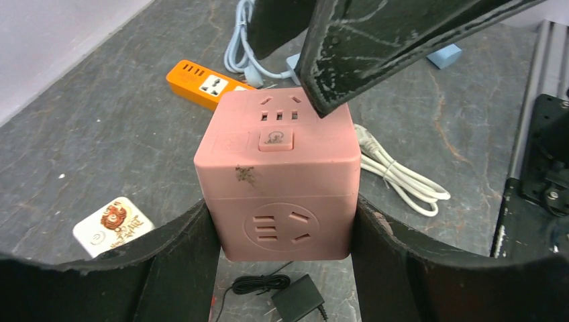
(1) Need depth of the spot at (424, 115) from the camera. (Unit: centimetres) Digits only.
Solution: 45.3
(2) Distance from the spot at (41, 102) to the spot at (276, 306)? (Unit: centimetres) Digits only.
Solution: 48.8
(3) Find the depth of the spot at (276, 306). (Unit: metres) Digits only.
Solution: 0.306
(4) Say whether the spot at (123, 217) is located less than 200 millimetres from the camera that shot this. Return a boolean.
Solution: False
